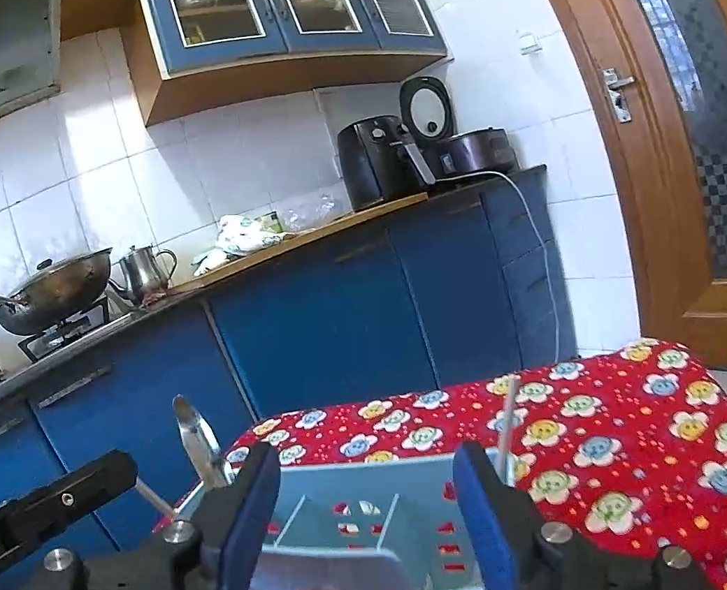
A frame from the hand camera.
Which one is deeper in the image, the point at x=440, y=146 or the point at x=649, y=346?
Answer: Looks like the point at x=440, y=146.
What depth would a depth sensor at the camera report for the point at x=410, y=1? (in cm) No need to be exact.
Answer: Roughly 139 centimetres from the viewpoint.
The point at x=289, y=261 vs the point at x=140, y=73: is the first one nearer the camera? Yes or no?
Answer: Yes
